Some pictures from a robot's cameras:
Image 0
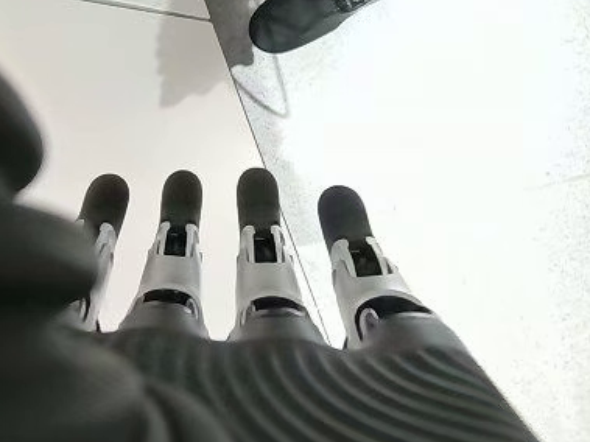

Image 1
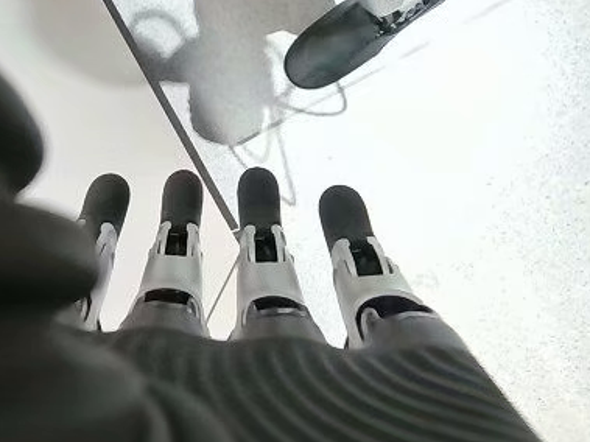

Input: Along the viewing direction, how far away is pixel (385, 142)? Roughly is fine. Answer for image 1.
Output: 551 mm
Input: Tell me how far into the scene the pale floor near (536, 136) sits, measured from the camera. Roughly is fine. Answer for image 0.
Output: 572 mm
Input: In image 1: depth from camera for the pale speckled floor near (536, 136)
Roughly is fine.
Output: 536 mm
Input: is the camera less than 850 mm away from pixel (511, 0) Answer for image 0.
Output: yes
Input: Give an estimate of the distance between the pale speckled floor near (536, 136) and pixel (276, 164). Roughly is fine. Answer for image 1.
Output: 262 mm
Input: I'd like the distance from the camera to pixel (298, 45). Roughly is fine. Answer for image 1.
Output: 505 mm
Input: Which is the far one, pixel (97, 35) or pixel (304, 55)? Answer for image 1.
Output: pixel (304, 55)
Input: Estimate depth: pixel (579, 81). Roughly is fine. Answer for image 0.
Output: 551 mm
